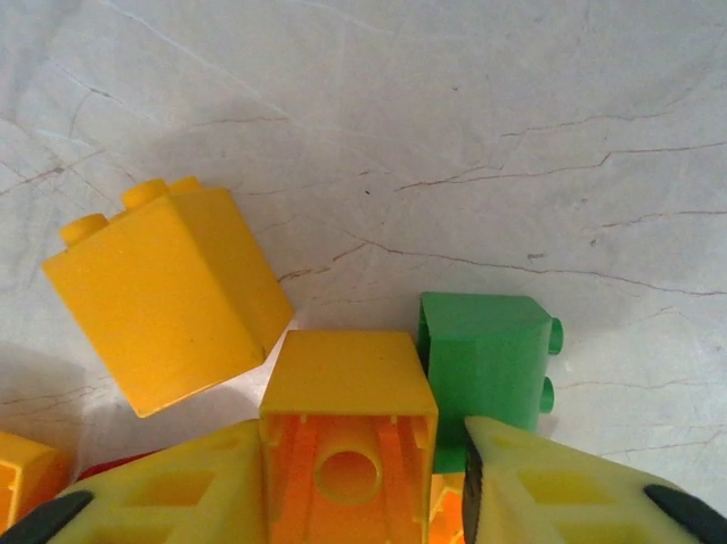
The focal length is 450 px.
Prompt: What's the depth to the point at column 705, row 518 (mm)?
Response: 56 mm, roughly.

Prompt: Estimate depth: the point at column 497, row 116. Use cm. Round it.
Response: Looks like 11 cm.

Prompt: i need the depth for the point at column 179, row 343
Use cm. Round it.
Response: 9 cm.

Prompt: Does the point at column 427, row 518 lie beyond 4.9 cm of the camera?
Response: Yep.

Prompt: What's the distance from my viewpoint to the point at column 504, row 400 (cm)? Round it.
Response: The point at column 504, row 400 sits about 10 cm away.

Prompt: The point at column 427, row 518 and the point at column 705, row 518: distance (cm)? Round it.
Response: approx 4 cm

